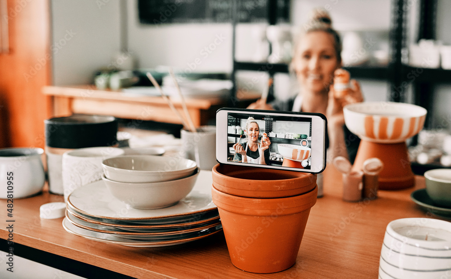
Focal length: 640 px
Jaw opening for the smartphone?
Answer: 3.0 inches.
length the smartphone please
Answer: 5.8 inches.
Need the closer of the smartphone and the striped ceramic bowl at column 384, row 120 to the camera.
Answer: The smartphone.
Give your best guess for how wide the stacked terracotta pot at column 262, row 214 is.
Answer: 5.5 inches.
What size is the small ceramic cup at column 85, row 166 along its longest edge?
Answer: 4.3 inches.
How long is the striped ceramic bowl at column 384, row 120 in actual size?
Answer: 6.0 inches.
